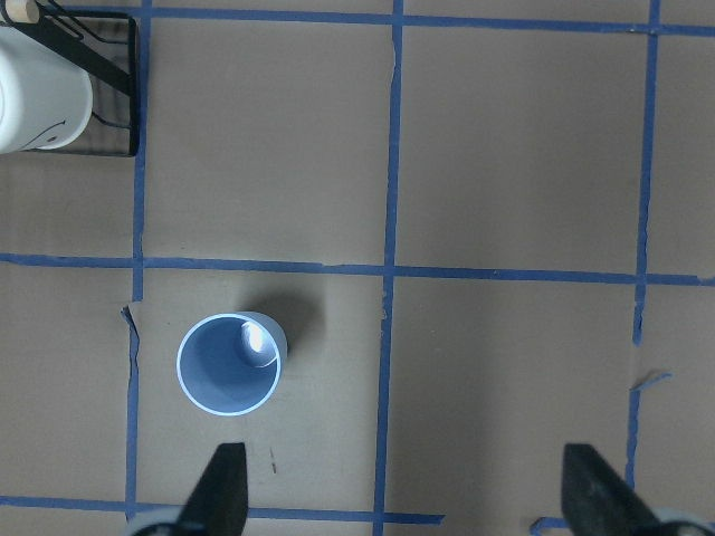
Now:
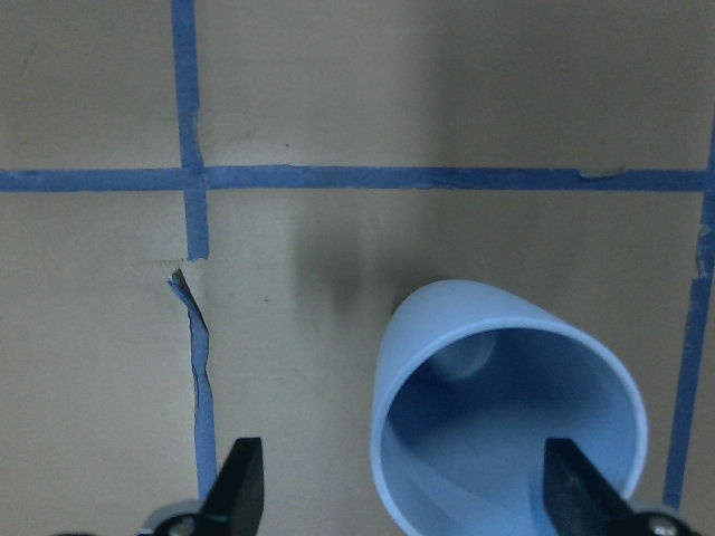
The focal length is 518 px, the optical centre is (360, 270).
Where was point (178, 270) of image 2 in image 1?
[126, 306]
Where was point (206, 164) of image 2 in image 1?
[144, 256]
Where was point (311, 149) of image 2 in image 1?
[194, 250]
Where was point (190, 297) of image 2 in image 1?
[131, 320]
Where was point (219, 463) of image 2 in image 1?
[139, 410]
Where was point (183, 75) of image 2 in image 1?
[137, 216]
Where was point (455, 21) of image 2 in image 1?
[261, 196]
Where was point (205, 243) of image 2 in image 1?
[141, 294]
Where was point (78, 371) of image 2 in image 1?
[72, 356]
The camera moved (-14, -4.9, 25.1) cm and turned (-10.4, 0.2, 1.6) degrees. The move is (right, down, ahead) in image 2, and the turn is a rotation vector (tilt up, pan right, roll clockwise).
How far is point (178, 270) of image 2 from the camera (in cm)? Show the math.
Same point in image 1: (126, 306)
Lens distortion: small
With the camera's turn undone = (126, 306) rotated by (10.4, -0.2, -1.6) degrees = (123, 218)
Disparity in x = 123 - 178 = -55 px
Pixels from centre = 123 - 360 = -237 px
Depth = (focal length * move right - pixels from centre * move ahead) / disparity = (518 * (-14) - (-237) * 25.1) / (-55) = (-7252 - (-5948.7)) / (-55) = -1303.3 / (-55) = 23.7 cm
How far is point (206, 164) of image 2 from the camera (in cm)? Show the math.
Same point in image 1: (144, 256)
Lens distortion: small
With the camera's turn undone = (144, 256) rotated by (10.4, -0.2, -1.6) degrees = (136, 167)
Disparity in x = 136 - 206 = -70 px
Pixels from centre = 136 - 360 = -224 px
Depth = (focal length * move right - pixels from centre * move ahead) / disparity = (518 * (-14) - (-224) * 25.1) / (-70) = (-7252 - (-5622.4)) / (-70) = -1629.6 / (-70) = 23.3 cm
